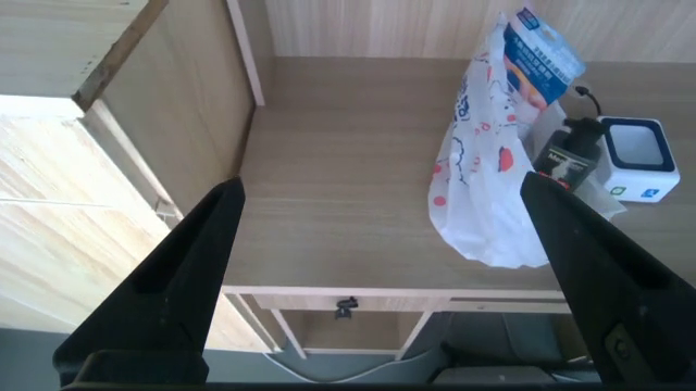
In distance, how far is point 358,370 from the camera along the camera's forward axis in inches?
41.57

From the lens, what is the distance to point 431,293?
1.503 feet

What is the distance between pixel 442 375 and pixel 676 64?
3.022 feet

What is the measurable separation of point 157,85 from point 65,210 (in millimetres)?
180

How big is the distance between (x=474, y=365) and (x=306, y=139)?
867 mm

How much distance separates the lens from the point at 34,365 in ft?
3.652

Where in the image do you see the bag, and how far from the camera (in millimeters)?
(489, 175), 432 millimeters

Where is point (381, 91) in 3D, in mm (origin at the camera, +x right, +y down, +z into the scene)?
(68, -200, 659)

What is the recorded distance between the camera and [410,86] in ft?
2.199

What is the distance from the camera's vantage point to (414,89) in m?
0.664

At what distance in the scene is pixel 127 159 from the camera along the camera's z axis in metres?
0.339

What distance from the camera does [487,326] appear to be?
3.699 feet

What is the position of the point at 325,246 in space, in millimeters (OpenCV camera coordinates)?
(-24, 58, 485)

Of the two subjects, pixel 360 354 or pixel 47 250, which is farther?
pixel 360 354

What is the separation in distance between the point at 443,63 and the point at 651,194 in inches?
16.00

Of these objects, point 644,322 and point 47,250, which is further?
point 47,250

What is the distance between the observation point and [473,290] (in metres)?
0.453

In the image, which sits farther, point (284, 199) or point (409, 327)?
point (409, 327)
